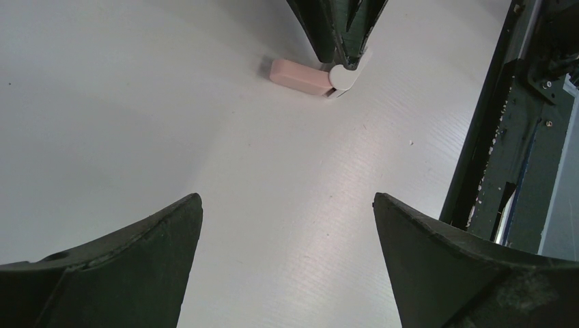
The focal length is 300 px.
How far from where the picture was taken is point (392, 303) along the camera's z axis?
30.8 centimetres

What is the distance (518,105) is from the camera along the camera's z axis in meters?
0.390

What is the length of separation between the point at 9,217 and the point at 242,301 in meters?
0.187

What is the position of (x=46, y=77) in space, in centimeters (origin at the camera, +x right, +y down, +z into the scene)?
(-19.0, -6.9, 22.6)

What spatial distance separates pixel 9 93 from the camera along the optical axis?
8.57 inches

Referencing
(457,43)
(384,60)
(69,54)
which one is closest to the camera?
(69,54)

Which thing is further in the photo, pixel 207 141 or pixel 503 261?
pixel 207 141

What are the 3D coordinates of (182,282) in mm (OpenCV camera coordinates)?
(-46, 49, 123)

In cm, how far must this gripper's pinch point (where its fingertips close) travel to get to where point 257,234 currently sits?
13.0

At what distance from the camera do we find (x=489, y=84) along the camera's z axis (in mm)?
387

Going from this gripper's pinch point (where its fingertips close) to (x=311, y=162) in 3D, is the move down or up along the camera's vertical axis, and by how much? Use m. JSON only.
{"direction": "up", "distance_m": 0.021}

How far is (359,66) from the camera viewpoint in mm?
300

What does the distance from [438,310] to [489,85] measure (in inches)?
15.74

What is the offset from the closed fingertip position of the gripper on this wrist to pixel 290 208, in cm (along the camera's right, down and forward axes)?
(0.1, 2.3, 13.1)

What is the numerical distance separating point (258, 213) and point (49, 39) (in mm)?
218

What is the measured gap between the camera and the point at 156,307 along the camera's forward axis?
0.098 metres

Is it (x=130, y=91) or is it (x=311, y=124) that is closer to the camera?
(x=130, y=91)

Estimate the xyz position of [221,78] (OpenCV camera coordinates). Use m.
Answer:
(-0.065, -0.081, 0.269)

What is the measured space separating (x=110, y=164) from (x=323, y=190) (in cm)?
18.9

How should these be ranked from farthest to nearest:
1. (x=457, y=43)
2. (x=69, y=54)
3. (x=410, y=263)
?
1. (x=457, y=43)
2. (x=69, y=54)
3. (x=410, y=263)

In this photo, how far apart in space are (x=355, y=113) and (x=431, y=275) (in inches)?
9.50

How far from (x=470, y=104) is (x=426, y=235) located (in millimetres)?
346

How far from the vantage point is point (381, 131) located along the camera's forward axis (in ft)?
1.052

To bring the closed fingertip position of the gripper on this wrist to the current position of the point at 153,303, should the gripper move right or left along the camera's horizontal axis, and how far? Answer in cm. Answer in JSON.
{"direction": "left", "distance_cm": 4.3}

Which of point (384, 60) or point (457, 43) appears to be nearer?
point (384, 60)

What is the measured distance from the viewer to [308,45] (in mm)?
301

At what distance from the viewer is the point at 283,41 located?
0.959 feet
